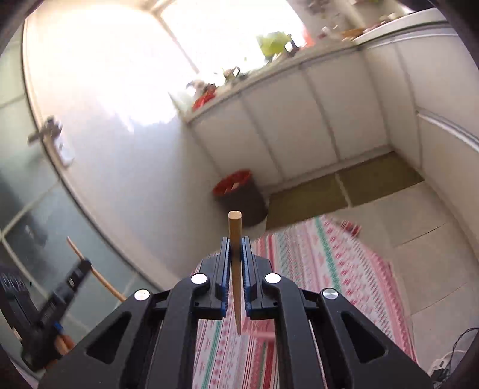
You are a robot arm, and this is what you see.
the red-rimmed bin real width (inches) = 9.4
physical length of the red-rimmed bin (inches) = 14.2
